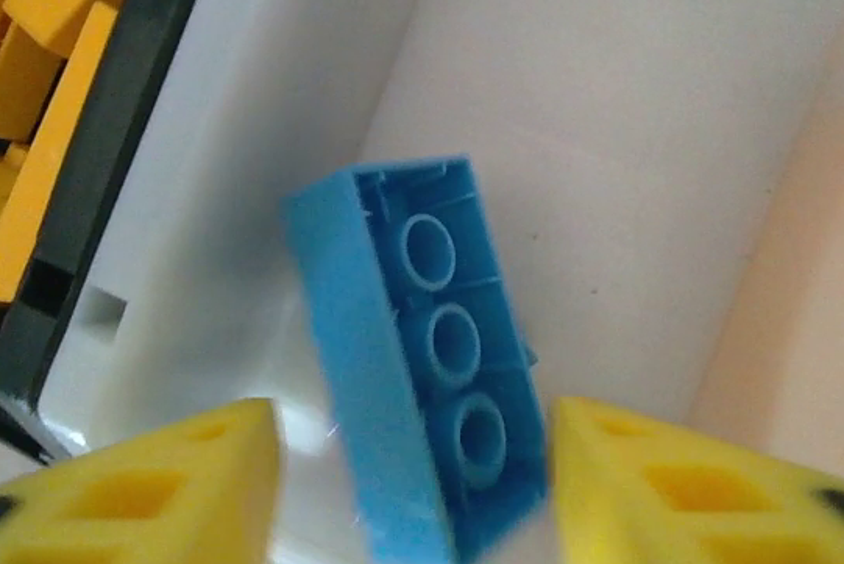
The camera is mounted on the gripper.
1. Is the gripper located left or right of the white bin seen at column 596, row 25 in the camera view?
left
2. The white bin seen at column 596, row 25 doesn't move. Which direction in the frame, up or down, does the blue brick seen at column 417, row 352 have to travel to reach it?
up
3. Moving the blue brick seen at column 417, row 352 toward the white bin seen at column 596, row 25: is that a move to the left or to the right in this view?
right
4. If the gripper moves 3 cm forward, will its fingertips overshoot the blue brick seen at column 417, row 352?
Yep.
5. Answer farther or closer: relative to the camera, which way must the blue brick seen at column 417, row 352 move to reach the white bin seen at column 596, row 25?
farther
